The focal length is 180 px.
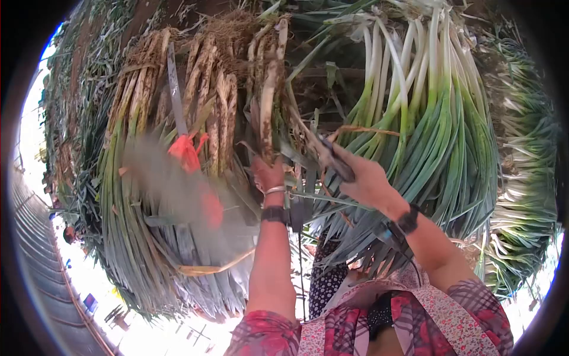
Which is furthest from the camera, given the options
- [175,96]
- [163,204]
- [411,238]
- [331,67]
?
[331,67]

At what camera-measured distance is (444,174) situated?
14.16 inches

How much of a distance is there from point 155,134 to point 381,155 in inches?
23.35

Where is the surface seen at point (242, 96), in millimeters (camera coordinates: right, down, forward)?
(-153, -275, 516)

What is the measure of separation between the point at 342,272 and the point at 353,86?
29.61 inches

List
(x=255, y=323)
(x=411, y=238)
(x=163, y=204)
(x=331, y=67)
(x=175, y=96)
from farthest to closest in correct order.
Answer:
(x=331, y=67), (x=163, y=204), (x=175, y=96), (x=411, y=238), (x=255, y=323)

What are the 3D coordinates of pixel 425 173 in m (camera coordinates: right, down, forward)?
(0.327, -0.024, 0.356)

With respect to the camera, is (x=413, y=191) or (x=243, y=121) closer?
(x=413, y=191)

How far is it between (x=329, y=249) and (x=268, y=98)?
0.569 metres

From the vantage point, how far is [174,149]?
30.4 cm

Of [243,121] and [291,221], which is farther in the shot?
[243,121]

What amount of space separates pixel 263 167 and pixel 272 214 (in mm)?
123

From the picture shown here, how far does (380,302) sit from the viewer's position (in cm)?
25.8

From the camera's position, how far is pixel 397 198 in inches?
11.12

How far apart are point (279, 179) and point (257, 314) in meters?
0.302

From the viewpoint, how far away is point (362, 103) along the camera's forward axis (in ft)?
1.490

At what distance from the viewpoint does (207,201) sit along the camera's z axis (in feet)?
1.288

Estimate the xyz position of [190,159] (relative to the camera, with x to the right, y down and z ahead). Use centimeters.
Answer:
(-20.3, -4.7, 32.7)

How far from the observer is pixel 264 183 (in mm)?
431

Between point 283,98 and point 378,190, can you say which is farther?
point 283,98

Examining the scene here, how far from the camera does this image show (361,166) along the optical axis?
0.319m

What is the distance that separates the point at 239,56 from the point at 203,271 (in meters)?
0.649

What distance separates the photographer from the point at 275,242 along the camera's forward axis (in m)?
0.355
